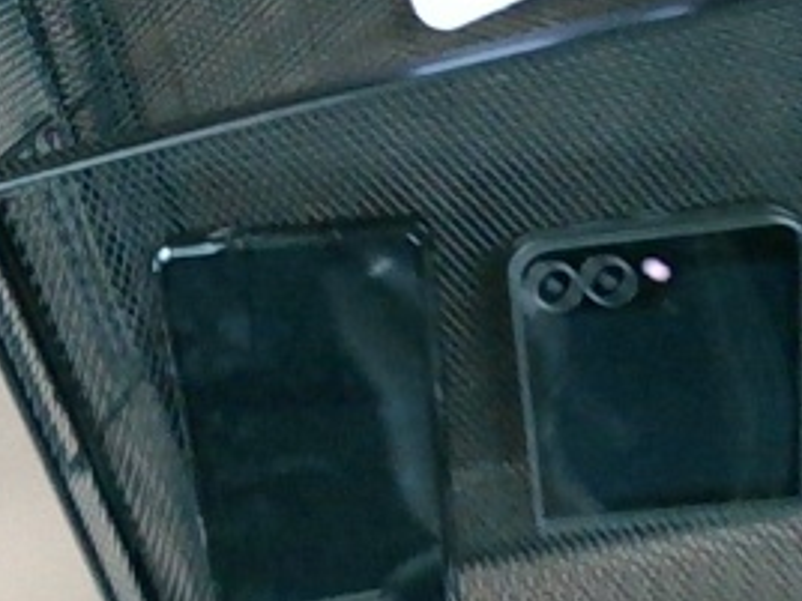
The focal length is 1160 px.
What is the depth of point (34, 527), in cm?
50.7
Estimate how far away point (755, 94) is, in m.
0.392
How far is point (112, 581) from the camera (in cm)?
33.2
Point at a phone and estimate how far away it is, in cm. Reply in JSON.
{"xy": [300, 327], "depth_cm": 30.4}
